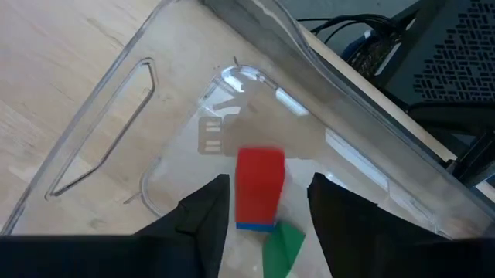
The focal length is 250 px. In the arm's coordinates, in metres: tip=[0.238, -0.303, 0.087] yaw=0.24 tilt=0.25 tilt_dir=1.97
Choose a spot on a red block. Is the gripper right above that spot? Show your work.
Red block: pixel (259, 186)
Spot straight below the gripper: (266, 154)
Error right in the image ≈ -0.005 m
Error up in the image ≈ -0.022 m
Image right, in the arm's axes = (cos(yaw), sin(yaw)) = (cos(0.24), sin(0.24)) = (0.971, 0.238)
Image up, in the arm's axes = (-sin(yaw), cos(yaw)) = (-0.238, 0.971)
Move = error right × image right + error up × image up = -0.005 × (0.971, 0.238) + (-0.022) × (-0.238, 0.971) = (0.000, -0.023) m
Target = tip + move = (0.238, -0.303) + (0.000, -0.023) = (0.238, -0.326) m
Distance to move = √(0.000² + (-0.023)²) = 0.023 m
Lined up (within 0.02 m)? 0.023 ≥ 0.02, so no
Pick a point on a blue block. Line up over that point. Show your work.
Blue block: pixel (251, 226)
Spot straight below the gripper: (266, 154)
Error right in the image ≈ -0.011 m
Error up in the image ≈ -0.060 m
Image right, in the arm's axes = (cos(yaw), sin(yaw)) = (cos(0.24), sin(0.24)) = (0.971, 0.238)
Image up, in the arm's axes = (-sin(yaw), cos(yaw)) = (-0.238, 0.971)
Move = error right × image right + error up × image up = -0.011 × (0.971, 0.238) + (-0.060) × (-0.238, 0.971) = (0.004, -0.061) m
Target = tip + move = (0.238, -0.303) + (0.004, -0.061) = (0.242, -0.364) m
Distance to move = √(0.004² + (-0.061)²) = 0.061 m
Lined up already (within 0.02 m)? 0.061 ≥ 0.02, so no
